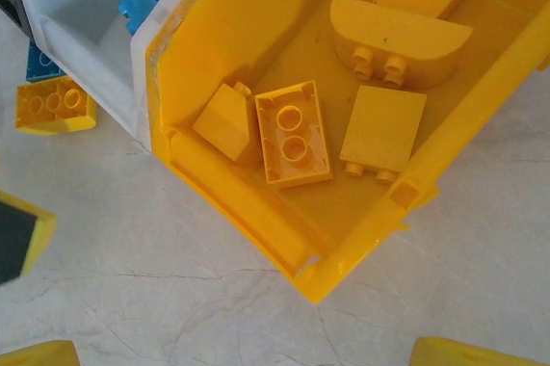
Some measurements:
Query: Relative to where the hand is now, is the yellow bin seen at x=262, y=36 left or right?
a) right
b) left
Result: a
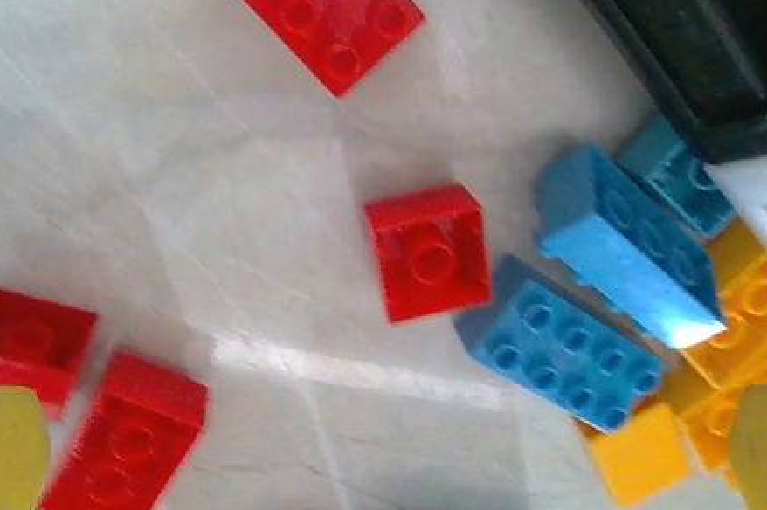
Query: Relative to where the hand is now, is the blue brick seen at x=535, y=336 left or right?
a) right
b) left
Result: a
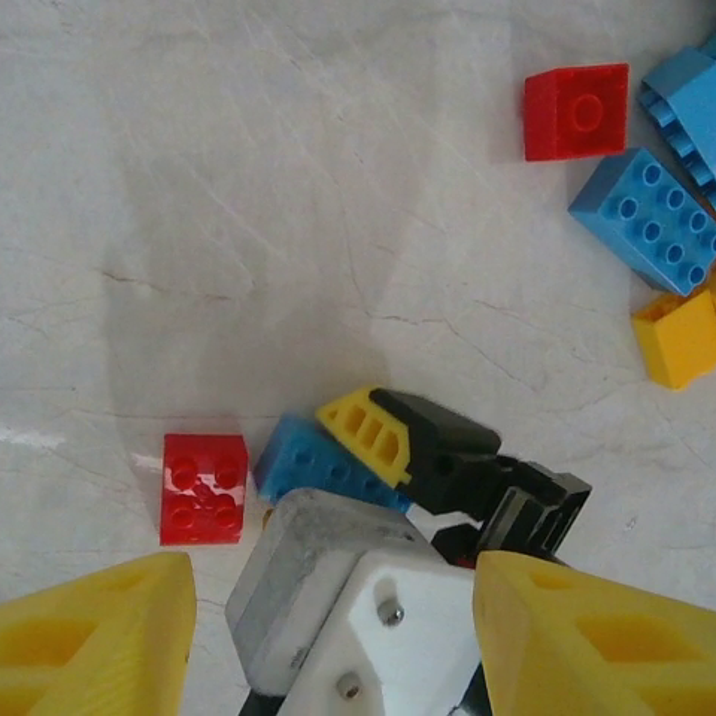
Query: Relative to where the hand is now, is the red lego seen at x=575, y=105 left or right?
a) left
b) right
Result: b
